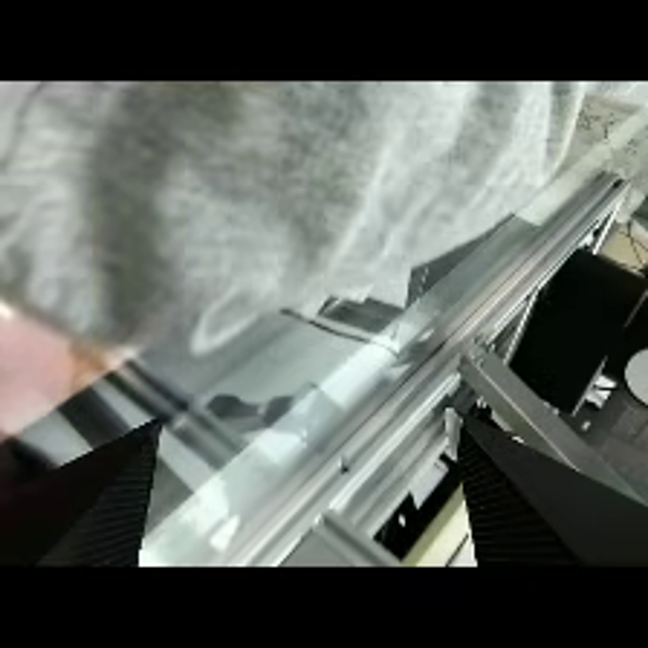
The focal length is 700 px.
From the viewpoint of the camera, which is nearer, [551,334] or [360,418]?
[360,418]

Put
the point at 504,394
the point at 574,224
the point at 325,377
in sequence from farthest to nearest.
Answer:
the point at 574,224 > the point at 504,394 > the point at 325,377

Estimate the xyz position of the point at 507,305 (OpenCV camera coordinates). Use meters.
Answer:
(0.162, -0.023, 0.547)

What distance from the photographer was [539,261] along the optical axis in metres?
0.59

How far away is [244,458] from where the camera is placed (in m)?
0.31

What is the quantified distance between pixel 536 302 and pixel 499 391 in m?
0.16

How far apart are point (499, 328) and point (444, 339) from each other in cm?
6.2

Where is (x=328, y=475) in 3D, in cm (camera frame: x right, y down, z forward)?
(1.6, 8.4, 41.2)

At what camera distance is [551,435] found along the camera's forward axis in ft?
1.46

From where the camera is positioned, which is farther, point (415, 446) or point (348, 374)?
point (415, 446)

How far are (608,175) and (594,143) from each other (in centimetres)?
17.8

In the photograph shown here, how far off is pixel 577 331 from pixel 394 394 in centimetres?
22.4

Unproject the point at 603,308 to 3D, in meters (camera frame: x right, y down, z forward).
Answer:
(0.254, -0.023, 0.585)

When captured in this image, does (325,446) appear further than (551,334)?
No

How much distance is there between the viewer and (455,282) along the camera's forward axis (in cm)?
44.9

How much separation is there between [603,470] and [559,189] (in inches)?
9.25

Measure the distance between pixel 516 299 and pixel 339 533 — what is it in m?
0.27

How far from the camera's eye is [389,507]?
0.55m

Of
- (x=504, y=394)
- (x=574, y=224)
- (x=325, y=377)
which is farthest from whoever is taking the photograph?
(x=574, y=224)

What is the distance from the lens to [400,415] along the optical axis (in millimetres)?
455

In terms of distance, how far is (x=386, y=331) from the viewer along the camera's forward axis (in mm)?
380

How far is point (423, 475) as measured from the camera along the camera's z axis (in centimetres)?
59.1

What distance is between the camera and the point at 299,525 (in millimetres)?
385
